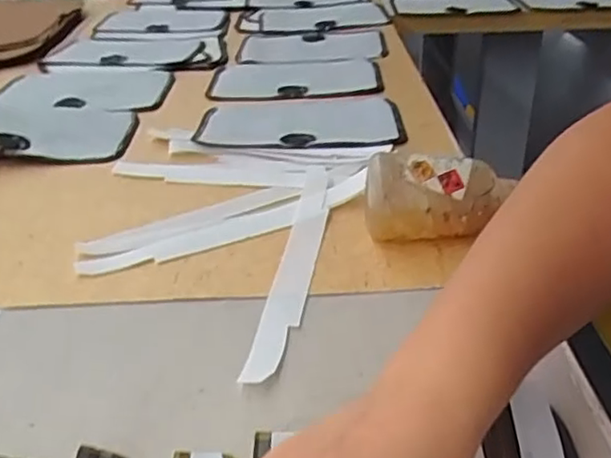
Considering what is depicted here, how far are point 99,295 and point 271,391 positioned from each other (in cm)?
16.0

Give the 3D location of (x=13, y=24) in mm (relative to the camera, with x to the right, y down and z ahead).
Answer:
(-536, -376, 1178)

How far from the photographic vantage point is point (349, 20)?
41.22 inches

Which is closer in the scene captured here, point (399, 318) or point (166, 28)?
point (399, 318)

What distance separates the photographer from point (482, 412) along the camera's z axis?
0.867 ft

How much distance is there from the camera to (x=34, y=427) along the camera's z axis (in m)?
0.356

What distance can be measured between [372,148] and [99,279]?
0.294 metres

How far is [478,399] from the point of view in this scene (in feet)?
0.872

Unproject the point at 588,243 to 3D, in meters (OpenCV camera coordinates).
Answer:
(0.134, 0.007, 0.304)

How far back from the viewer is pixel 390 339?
394 millimetres

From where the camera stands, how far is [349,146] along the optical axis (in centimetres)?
63.6

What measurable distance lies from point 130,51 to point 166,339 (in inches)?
26.46

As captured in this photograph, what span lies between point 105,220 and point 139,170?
7.7 centimetres

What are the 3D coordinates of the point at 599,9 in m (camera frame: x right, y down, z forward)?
(0.496, -0.371, 1.084)

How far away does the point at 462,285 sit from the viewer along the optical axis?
296mm

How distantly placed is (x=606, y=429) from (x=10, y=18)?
1188 millimetres

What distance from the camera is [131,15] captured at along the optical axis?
113.0 centimetres

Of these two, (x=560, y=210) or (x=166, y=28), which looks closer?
(x=560, y=210)

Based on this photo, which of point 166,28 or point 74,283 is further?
point 166,28

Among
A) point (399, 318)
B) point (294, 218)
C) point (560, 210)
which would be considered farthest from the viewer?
point (294, 218)

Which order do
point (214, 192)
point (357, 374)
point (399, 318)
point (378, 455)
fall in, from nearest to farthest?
1. point (378, 455)
2. point (357, 374)
3. point (399, 318)
4. point (214, 192)

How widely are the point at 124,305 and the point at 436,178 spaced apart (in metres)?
0.237

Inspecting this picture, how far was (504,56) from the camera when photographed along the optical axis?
3.964ft
